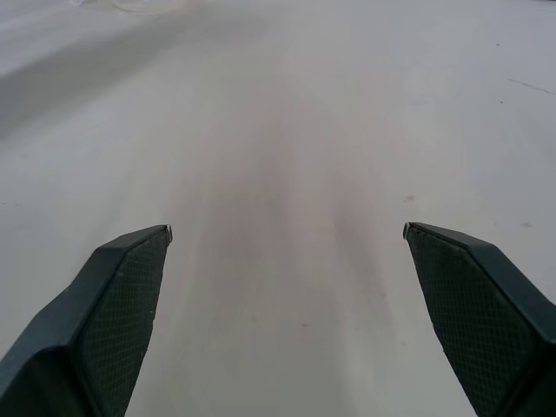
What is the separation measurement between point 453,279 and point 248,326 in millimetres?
83

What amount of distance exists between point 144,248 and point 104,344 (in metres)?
0.025

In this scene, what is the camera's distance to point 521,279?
0.065 metres

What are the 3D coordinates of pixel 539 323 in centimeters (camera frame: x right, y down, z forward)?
(4.4, 1.9, 5.6)

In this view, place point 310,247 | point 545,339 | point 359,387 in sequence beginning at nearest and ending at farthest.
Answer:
point 545,339
point 359,387
point 310,247

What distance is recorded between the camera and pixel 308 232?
174 mm

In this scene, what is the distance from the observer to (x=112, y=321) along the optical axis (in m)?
0.065

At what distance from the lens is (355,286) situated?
0.151 m

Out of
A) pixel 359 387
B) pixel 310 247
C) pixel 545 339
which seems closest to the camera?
pixel 545 339

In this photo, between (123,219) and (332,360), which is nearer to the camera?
(332,360)

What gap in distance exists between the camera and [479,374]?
0.067 m

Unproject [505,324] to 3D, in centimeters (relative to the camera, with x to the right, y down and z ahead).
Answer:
(4.2, 2.1, 6.1)

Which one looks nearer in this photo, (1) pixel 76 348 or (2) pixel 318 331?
(1) pixel 76 348

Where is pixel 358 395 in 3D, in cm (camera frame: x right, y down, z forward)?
(2.9, 6.4, 11.6)

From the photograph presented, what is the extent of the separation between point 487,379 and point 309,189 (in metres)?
0.139

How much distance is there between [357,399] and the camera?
4.54 inches

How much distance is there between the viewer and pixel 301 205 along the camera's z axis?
0.188m

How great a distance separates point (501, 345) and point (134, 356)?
7.3cm

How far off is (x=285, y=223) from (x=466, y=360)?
116mm

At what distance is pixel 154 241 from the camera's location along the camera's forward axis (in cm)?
8.8

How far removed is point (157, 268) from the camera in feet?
0.296

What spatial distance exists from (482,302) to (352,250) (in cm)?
9.8

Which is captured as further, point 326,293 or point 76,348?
point 326,293
